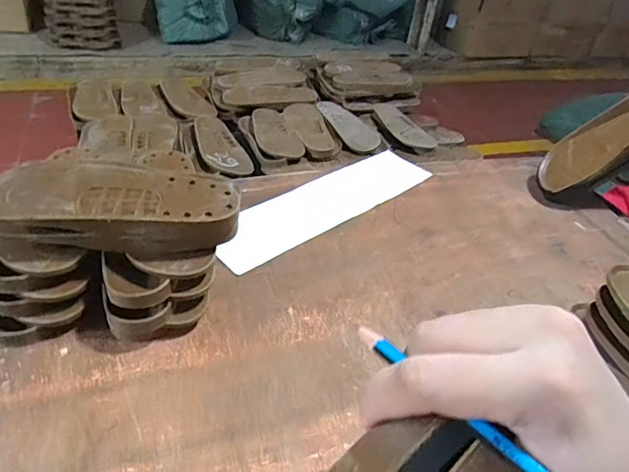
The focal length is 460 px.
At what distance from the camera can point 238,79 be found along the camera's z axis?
1.29m

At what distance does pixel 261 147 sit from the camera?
102.7 cm

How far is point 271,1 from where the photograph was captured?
252.4 cm

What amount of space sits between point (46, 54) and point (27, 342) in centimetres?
225.9

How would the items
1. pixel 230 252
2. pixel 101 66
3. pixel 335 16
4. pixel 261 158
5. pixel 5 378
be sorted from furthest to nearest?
pixel 335 16 → pixel 101 66 → pixel 261 158 → pixel 230 252 → pixel 5 378

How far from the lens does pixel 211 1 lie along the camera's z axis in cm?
242.0

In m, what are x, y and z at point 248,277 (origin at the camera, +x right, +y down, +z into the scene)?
(-0.079, 0.049, 0.554)

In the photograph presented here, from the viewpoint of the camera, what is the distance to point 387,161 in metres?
0.78

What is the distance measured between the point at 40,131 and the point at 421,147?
1.57m

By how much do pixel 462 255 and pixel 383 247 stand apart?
109mm

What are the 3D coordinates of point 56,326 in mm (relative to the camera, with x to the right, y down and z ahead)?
(-256, 90, 460)

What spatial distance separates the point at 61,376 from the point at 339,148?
2.578ft

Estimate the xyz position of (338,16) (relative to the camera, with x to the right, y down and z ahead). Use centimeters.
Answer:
(13.3, -124.6, 262.4)

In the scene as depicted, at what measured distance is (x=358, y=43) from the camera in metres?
2.73

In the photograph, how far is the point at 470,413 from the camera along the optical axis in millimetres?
153

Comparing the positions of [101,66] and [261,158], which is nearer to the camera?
[261,158]

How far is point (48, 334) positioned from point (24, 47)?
2291mm

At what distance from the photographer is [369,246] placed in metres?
0.62

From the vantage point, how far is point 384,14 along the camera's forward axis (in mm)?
2629

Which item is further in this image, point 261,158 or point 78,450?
point 261,158

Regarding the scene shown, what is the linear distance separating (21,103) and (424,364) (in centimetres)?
240.1

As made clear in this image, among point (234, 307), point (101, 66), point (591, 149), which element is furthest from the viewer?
point (101, 66)
